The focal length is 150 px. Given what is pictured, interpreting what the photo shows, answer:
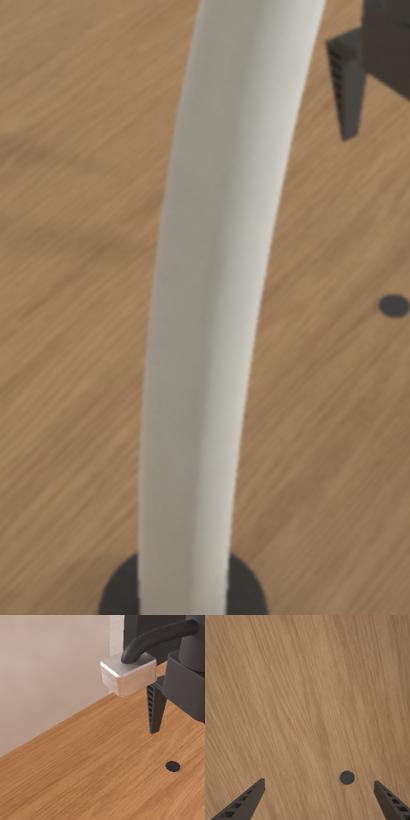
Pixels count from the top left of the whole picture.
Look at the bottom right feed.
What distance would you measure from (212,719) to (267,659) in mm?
112

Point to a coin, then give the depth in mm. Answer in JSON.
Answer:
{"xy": [347, 777], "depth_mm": 210}

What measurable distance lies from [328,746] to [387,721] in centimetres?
8.8

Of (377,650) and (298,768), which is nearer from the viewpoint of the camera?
(377,650)

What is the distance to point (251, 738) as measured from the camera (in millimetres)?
213

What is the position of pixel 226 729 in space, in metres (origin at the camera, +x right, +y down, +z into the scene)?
(-0.110, 0.016, 0.213)

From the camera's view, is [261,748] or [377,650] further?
[261,748]

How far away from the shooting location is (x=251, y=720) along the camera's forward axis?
0.684 ft

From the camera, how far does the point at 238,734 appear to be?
21.3 cm

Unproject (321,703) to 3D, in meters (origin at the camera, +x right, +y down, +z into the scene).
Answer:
(0.019, -0.019, 0.198)

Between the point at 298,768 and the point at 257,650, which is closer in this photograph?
the point at 257,650

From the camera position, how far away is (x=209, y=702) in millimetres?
208

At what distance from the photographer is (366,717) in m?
0.197

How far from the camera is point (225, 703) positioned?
0.680 feet

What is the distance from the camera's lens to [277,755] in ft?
0.701

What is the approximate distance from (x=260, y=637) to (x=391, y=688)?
0.598 ft

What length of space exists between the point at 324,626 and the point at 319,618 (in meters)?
0.010

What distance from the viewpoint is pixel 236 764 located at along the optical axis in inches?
8.66
